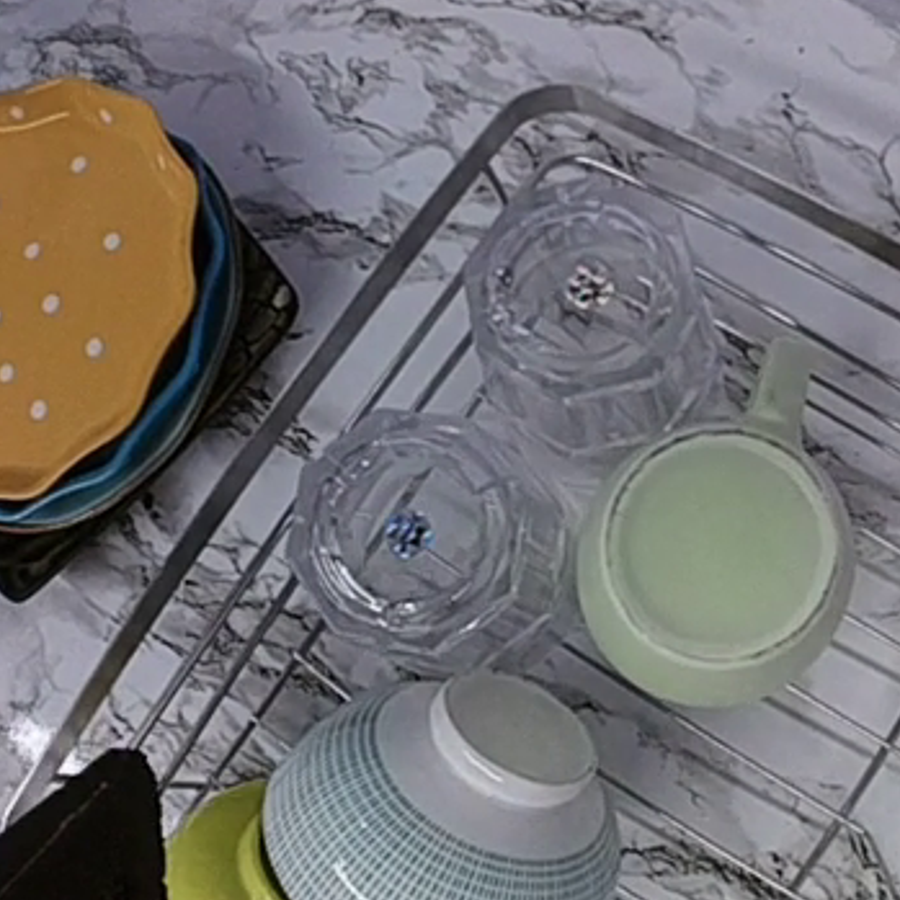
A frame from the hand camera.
The green mug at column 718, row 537 or the orange dotted plate at column 24, row 272: which is more compact in the real world? the green mug
In this image, would the orange dotted plate at column 24, row 272 be right or left of the green mug? left
The orange dotted plate at column 24, row 272 stays put; to reach it, must the green mug move farther from the camera or closer to it? farther
To reach the orange dotted plate at column 24, row 272 in this image, which way should the green mug go vertically? up
